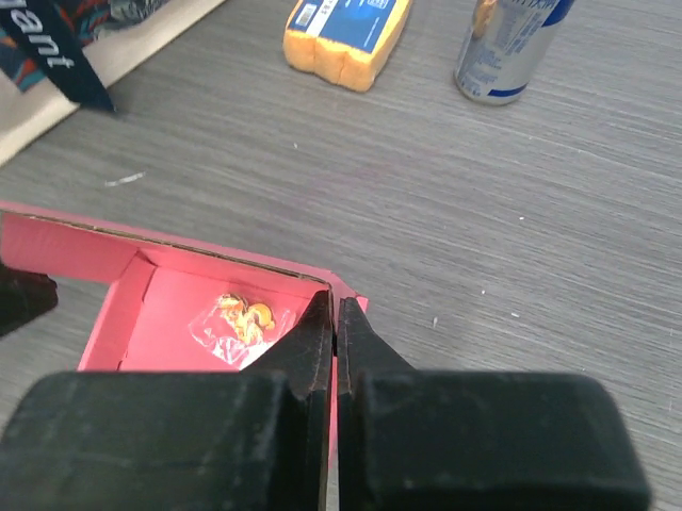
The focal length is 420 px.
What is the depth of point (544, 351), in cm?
23.0
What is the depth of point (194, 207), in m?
0.261
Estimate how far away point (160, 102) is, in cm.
29.3
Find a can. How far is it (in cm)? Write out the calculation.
Position in the image: (509, 34)
Opposite edges: (472, 22), (541, 60)
Span in the image = √((541 − 472)² + (60 − 22)²) = 79 px
Actual span ≈ 5.0 cm
Distance from the camera = focal length × actual span ÷ span in the image = 420 × 5.0 ÷ 79 = 26.6 cm
